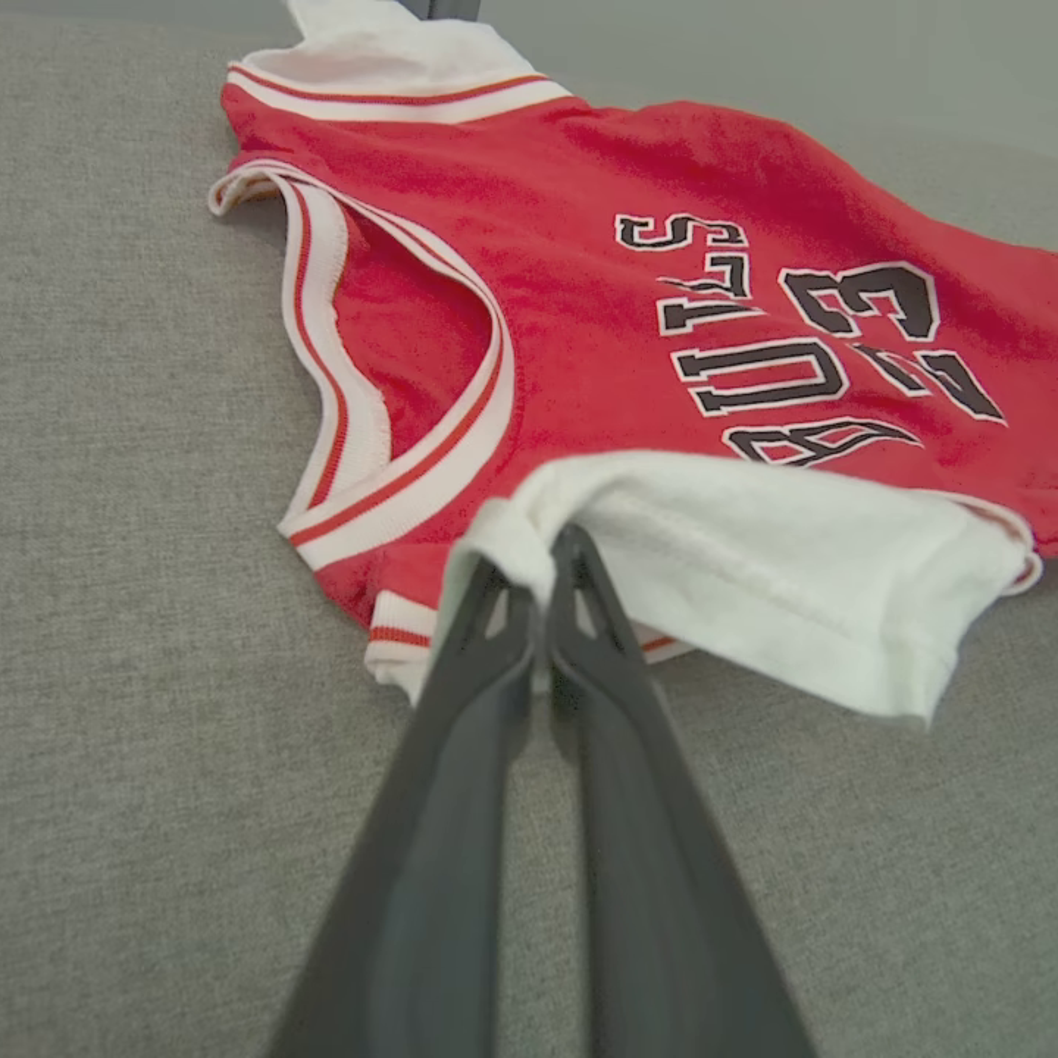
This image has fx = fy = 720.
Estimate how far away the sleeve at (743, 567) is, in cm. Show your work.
Physical size ≈ 3.4 cm
Edges: (728, 661), (760, 463)
Apparent size = √((760 − 728)² + (661 − 463)²) = 201 px
Depth = focal length × physical size ÷ apparent size = 720 × 3.4 ÷ 201 = 12.2 cm
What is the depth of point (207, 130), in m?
0.276
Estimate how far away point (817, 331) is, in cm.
28.8
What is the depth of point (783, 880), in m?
0.191
